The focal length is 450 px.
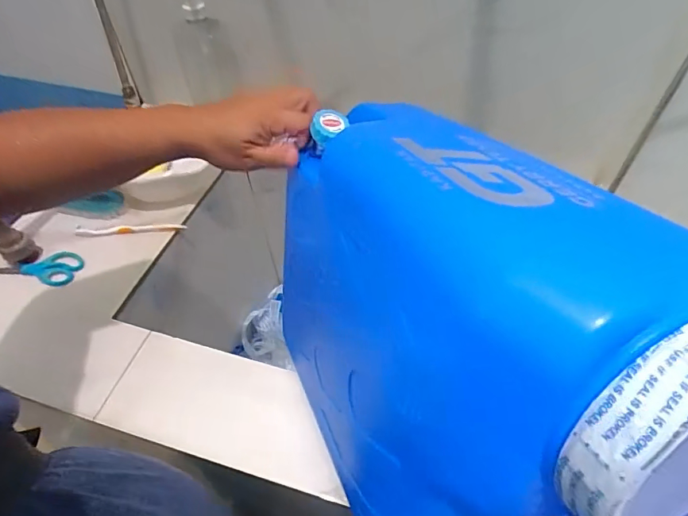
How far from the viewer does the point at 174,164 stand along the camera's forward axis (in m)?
0.726

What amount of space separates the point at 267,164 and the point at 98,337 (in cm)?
36.4

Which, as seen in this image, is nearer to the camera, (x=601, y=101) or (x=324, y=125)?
(x=324, y=125)

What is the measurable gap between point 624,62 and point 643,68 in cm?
3.9

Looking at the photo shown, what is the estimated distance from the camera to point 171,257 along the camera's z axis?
0.734 meters

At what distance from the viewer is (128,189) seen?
2.494ft

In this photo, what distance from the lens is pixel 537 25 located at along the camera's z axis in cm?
65.2

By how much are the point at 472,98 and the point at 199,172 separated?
476mm

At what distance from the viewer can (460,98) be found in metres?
0.770

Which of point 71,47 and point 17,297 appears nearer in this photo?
point 17,297

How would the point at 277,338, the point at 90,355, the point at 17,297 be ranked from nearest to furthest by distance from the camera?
the point at 90,355, the point at 17,297, the point at 277,338

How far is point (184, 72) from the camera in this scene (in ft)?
2.789

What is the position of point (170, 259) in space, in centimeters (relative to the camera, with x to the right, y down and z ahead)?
(-28.0, 0.3, 73.0)

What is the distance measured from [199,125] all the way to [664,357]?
0.421 meters

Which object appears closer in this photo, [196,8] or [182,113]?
[182,113]

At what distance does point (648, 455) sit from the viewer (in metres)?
0.161

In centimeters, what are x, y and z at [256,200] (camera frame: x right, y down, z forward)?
(-19.1, -12.6, 98.7)

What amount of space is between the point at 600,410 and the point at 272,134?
1.246 feet

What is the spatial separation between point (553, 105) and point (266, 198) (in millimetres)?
593

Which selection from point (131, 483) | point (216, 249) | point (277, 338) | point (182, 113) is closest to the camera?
point (131, 483)

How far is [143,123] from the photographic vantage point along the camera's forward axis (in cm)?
45.3

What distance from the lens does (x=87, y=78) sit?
37.09 inches

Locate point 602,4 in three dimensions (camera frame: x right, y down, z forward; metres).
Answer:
(0.360, -0.353, 0.630)
